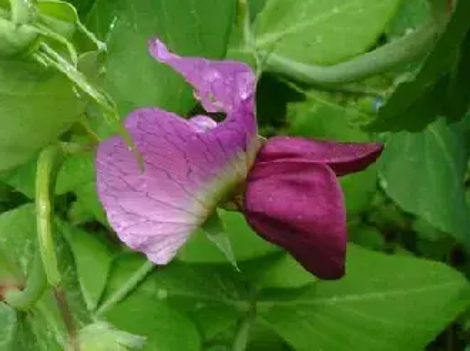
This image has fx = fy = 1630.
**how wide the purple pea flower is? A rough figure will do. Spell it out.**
Three centimetres

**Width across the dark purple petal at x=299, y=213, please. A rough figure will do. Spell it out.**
One centimetre

